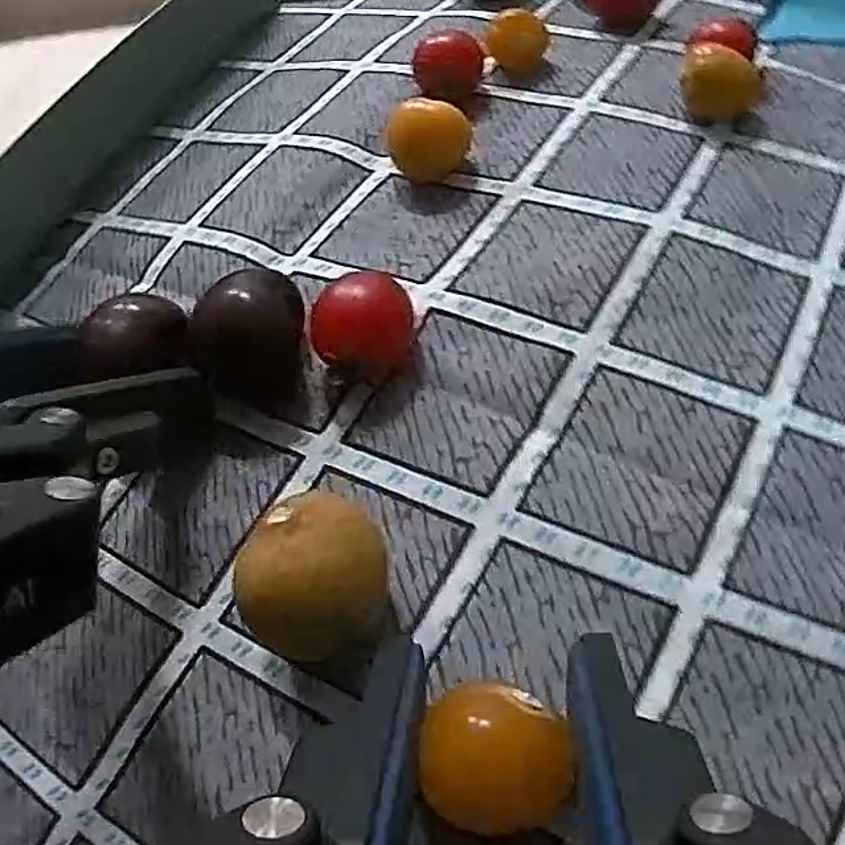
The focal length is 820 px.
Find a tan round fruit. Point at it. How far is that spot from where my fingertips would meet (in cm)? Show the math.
Where the fingertips would meet: pixel (497, 683), depth ≈ 12.9 cm
Tan round fruit: pixel (314, 575), depth ≈ 12.3 cm
Forward = object depth - fingertip depth = 12.3 - 12.9 = -0.6 cm
Right of the fingertips ≈ -2.8 cm
Down from the fingertips ≈ -1.9 cm
Total distance = sqrt(forward^2 + right^2 + down^2) = sqrt((-0.6)^2 + (-2.8)^2 + (-1.9)^2) = 3.4 cm
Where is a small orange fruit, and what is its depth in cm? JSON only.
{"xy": [495, 754], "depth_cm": 10.5}
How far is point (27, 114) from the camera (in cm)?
26.6
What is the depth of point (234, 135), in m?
0.232
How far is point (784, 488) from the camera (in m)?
0.143
